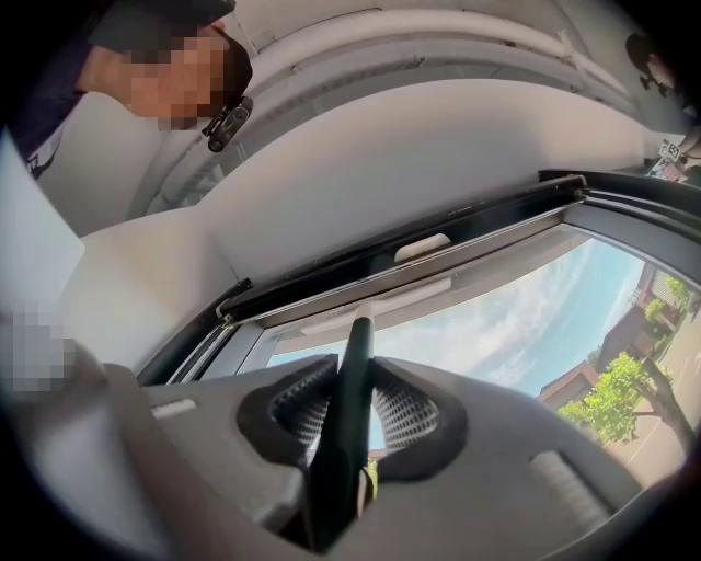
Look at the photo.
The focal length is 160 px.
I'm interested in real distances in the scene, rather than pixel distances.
| the spot at (331, 416) to the spot at (393, 258) dist | 0.176 metres |
| depth reading for the spot at (240, 286) | 0.383 metres |
| camera range to the spot at (466, 153) | 0.254 metres |
| lens-to-spot at (338, 305) distance | 0.302 metres |
| direct distance the spot at (338, 305)–the spot at (466, 153) | 0.401 metres |
| distance camera to the spot at (331, 416) | 0.078 metres |
| sensor-to-spot at (452, 144) distance | 0.249 metres |
